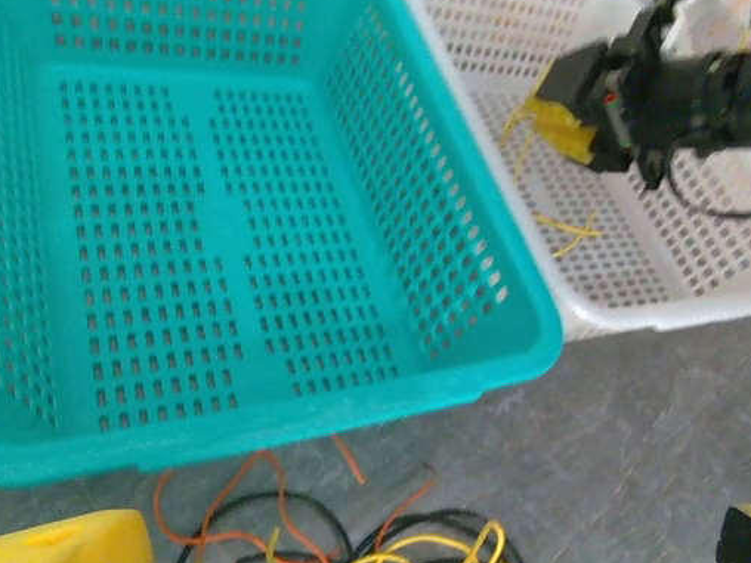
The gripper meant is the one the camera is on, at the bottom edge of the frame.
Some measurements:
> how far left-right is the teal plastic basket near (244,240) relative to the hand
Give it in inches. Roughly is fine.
It comes to 5 in left.
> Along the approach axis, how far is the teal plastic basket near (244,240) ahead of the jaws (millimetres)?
About 288 mm along the axis.
